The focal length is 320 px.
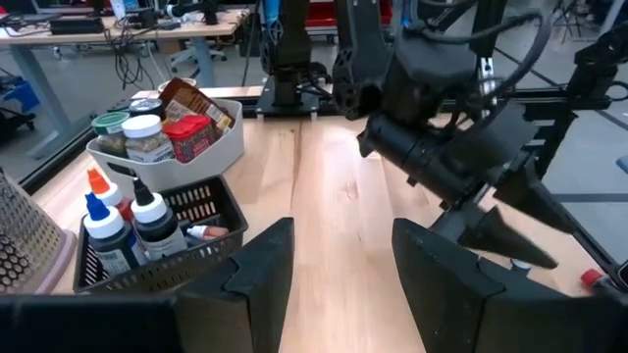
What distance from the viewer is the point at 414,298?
0.289 ft

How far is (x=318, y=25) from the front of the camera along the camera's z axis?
430.5cm

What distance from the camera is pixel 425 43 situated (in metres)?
0.269

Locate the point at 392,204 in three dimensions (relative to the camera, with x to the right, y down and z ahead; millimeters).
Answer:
(102, 34, 426)

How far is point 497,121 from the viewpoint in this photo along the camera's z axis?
251 millimetres

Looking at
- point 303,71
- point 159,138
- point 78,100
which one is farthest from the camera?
point 78,100

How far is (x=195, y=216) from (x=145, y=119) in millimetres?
142

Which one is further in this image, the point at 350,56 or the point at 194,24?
the point at 194,24

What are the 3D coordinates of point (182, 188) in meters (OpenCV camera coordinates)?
(-0.162, 0.011, 0.381)

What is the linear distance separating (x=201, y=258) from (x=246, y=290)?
283mm

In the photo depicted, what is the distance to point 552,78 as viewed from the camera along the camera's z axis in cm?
305.7

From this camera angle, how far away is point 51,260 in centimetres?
34.5

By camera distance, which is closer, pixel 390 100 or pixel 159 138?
pixel 390 100

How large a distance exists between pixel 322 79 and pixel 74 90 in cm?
335.2

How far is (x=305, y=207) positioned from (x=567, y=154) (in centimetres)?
228.2

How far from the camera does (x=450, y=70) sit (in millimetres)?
257

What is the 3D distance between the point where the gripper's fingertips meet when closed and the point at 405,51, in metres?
0.207

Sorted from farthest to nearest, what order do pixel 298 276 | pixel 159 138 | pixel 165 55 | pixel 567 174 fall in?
pixel 165 55 > pixel 567 174 > pixel 159 138 > pixel 298 276

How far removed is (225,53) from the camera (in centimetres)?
379.8

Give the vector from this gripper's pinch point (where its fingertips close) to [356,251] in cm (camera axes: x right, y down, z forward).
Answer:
(3.5, 6.3, 25.1)

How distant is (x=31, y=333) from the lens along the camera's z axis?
0.116 feet

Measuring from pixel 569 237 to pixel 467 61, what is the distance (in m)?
0.260

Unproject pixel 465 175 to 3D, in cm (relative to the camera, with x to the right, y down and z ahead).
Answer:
(13.4, -0.4, 28.5)

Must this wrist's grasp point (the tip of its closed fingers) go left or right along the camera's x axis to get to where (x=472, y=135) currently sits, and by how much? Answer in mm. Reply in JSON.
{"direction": "right", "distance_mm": 117}

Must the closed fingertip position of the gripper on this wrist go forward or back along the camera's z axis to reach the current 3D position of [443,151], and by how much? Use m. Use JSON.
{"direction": "forward", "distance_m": 0.182}

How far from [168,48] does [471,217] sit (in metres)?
3.992

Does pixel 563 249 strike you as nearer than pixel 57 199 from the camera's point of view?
Yes
